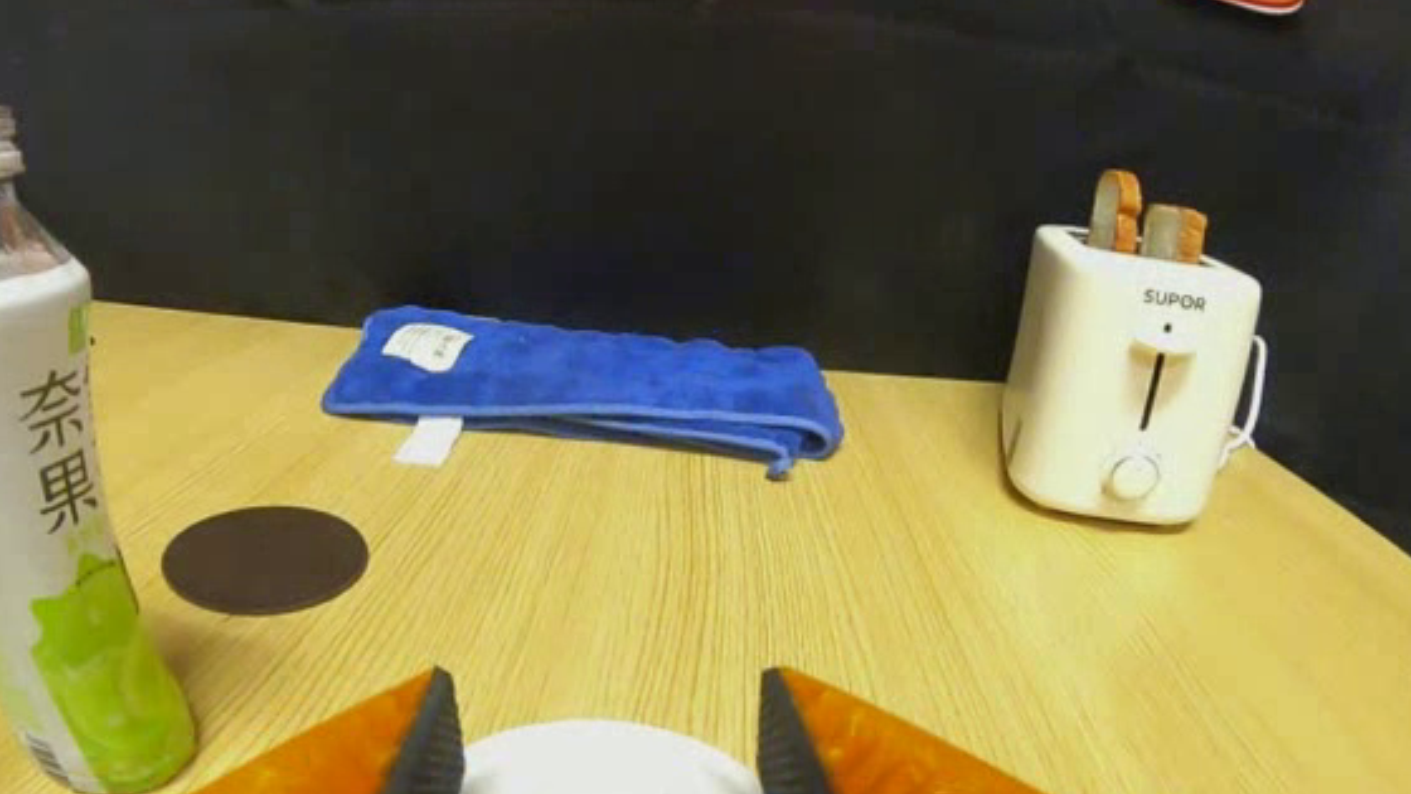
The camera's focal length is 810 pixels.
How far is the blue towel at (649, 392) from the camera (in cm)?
57.4
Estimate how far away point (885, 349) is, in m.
0.640
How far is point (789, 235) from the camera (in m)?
0.624
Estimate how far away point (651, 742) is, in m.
0.136
